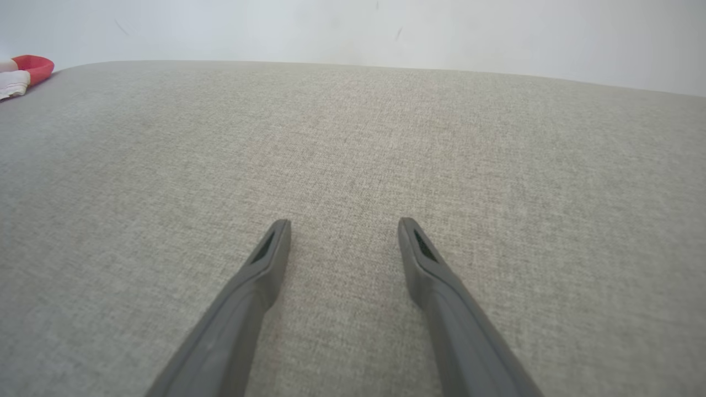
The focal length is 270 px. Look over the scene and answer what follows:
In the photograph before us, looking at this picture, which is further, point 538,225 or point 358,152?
point 358,152

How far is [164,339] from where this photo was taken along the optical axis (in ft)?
0.276

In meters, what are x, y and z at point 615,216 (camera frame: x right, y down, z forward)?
(0.105, -0.001, 0.105)

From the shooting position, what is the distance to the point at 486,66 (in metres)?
0.385

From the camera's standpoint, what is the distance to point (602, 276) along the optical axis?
0.089 metres

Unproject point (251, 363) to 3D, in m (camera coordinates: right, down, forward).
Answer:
(-0.027, 0.039, 0.071)

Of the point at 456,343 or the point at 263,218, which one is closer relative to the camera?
the point at 456,343

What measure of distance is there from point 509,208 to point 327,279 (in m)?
0.079

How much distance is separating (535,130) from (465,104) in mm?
52

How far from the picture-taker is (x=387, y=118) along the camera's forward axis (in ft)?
0.554

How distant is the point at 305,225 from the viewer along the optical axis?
10.9 centimetres

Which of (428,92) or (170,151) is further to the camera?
(428,92)

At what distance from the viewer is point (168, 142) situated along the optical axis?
0.159 meters

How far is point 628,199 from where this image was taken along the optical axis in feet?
0.363

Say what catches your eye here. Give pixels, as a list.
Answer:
- garment [25, 68]

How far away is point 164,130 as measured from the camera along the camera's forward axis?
17.1 centimetres

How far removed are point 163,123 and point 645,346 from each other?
0.259 meters

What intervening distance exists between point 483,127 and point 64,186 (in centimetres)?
23.2
